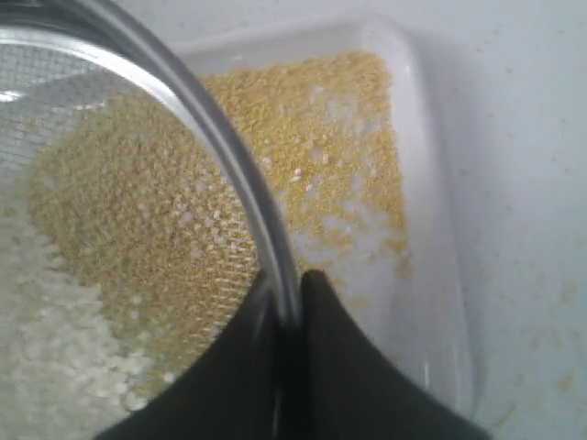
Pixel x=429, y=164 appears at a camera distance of 197 mm.
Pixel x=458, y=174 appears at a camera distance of 196 mm.
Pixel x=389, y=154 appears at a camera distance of 196 mm.
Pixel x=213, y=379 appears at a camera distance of 74 mm.
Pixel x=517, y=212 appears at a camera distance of 192 mm.
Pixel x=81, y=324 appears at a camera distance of 148 mm.
